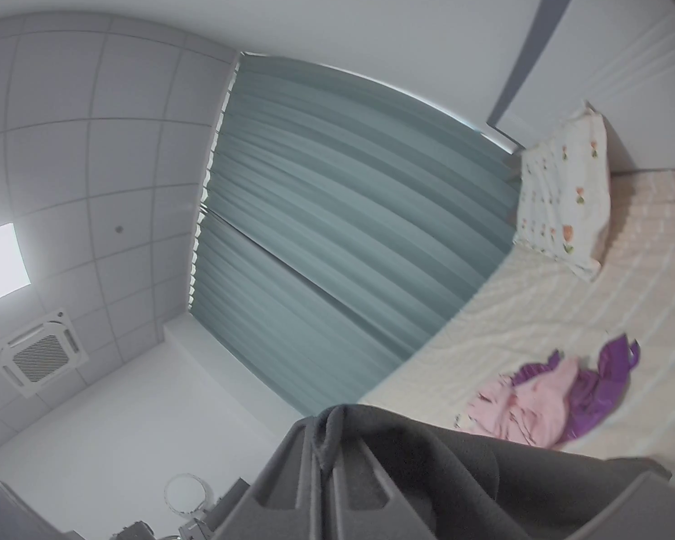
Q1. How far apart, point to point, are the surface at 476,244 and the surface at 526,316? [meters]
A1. 0.910m

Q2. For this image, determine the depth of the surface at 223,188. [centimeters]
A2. 214.7cm

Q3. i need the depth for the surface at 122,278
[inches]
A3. 72.5in

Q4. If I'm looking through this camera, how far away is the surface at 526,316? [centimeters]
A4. 62.9cm

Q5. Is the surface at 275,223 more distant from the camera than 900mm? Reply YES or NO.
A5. YES

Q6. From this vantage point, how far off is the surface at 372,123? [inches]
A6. 58.0in

